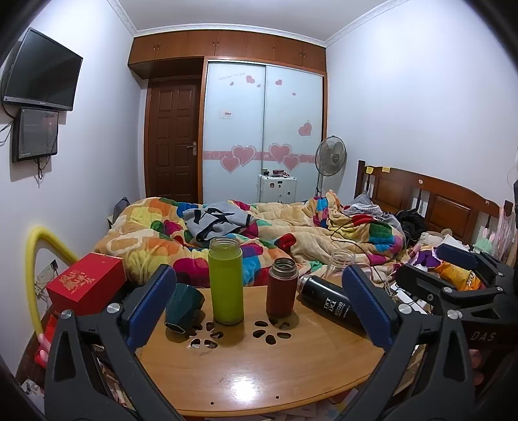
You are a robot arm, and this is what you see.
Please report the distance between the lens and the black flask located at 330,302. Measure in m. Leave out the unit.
0.380
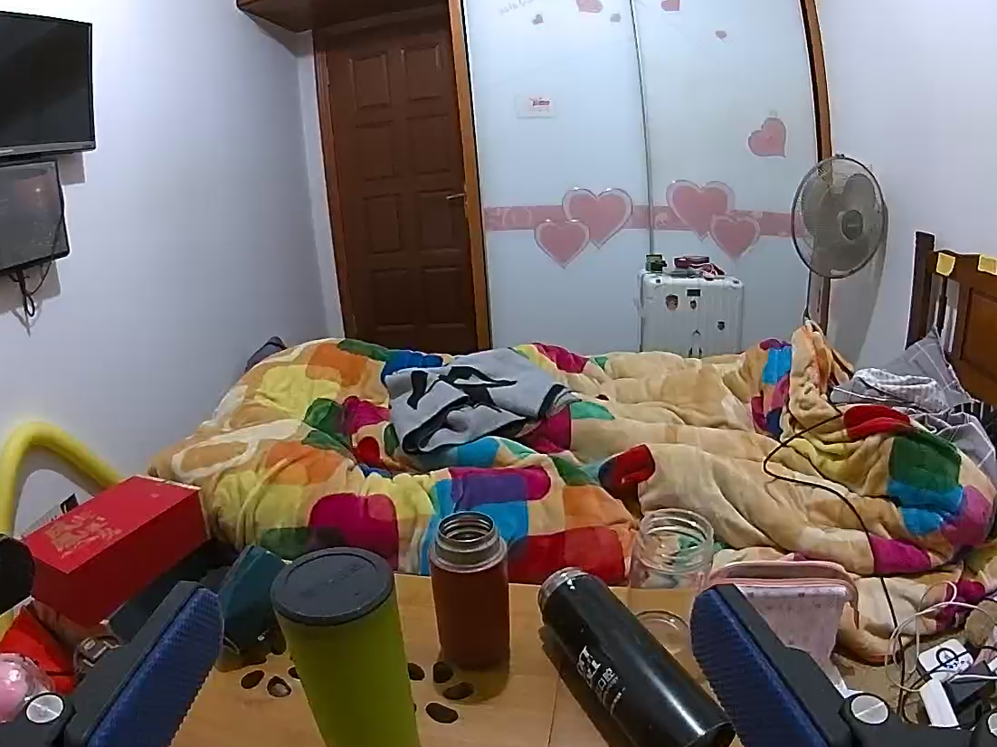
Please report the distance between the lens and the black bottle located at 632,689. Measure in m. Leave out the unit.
0.346
